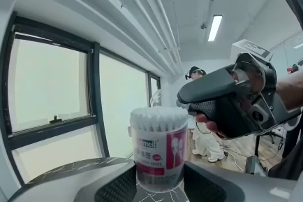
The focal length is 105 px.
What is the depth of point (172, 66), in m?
3.261
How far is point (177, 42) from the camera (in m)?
3.911
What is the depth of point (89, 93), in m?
1.036
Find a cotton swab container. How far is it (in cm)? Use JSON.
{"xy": [160, 148], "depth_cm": 8.4}
